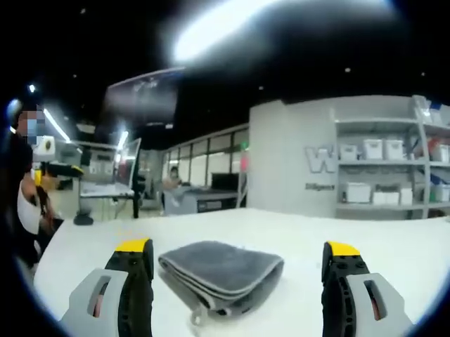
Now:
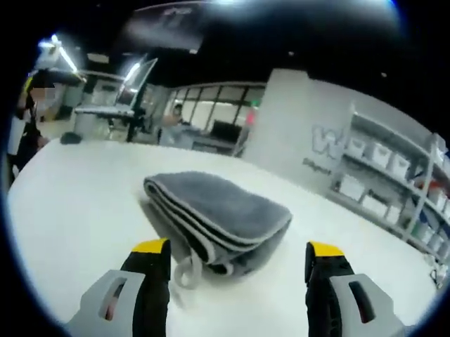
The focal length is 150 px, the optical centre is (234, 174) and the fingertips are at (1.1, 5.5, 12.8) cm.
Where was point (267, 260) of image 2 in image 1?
[266, 298]
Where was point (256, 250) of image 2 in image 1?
[250, 294]
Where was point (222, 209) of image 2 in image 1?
[218, 271]
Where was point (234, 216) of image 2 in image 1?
[228, 274]
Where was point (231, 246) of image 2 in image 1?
[226, 297]
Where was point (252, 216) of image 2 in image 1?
[244, 269]
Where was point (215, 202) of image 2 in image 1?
[214, 264]
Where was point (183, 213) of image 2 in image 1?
[190, 280]
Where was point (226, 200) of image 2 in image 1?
[223, 261]
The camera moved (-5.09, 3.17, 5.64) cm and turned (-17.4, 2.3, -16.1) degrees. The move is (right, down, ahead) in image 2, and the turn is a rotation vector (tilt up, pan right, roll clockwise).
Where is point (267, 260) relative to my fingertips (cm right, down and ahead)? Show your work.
Match in image 1: (266, 298)
Lens distortion: too large to triangulate
Depth by eye: about 18.2 cm
Right of the camera: about 4.6 cm
Down from the camera: about 12.2 cm
Offset = (right, down, depth) - fingertips = (4.6, 12.2, 18.2) - (1.1, 5.5, 12.8) = (3.5, 6.7, 5.4) cm
Is that point where the fingertips would close? no
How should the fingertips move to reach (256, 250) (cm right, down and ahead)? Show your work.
Match in image 1: (250, 294)
Lens distortion: too large to triangulate
Depth by eye: about 16.0 cm
Right of the camera: about 2.5 cm
Down from the camera: about 9.1 cm
Offset = (right, down, depth) - fingertips = (2.5, 9.1, 16.0) - (1.1, 5.5, 12.8) = (1.4, 3.6, 3.2) cm
Is that point where the fingertips would close? no
